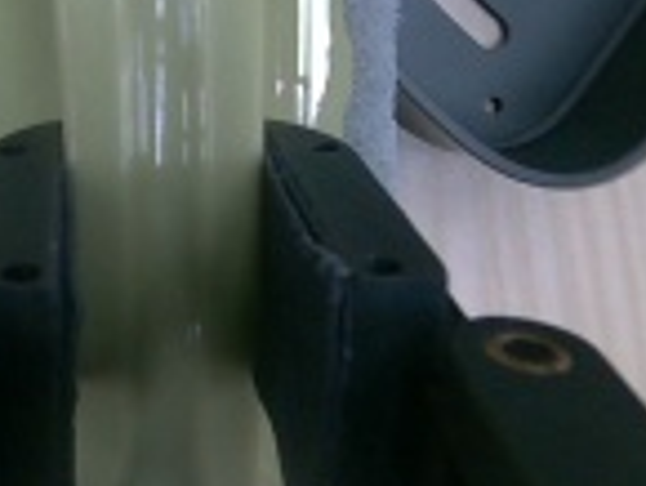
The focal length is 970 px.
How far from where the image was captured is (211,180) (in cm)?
9.3

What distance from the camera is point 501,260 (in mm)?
268

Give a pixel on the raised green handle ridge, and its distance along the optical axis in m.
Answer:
(158, 60), 0.089 m

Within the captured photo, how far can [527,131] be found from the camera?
25.2 centimetres

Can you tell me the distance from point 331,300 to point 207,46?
2.8 centimetres

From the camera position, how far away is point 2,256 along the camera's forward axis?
2.96 inches

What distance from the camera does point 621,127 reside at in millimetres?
231

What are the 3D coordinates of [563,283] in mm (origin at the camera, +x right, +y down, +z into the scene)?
(59, 9, 275)

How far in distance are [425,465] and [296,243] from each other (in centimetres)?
2.0

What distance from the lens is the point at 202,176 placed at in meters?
0.09

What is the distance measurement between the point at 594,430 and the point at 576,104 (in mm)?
190

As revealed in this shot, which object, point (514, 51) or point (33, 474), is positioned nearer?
point (33, 474)

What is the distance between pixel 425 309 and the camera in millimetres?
81

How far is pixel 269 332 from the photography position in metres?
0.10

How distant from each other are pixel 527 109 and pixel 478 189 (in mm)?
23

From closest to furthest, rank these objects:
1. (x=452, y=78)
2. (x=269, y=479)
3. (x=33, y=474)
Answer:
1. (x=33, y=474)
2. (x=269, y=479)
3. (x=452, y=78)

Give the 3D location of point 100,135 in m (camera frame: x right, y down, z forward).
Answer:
(-0.021, -0.010, 0.089)

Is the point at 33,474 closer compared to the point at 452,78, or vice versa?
the point at 33,474
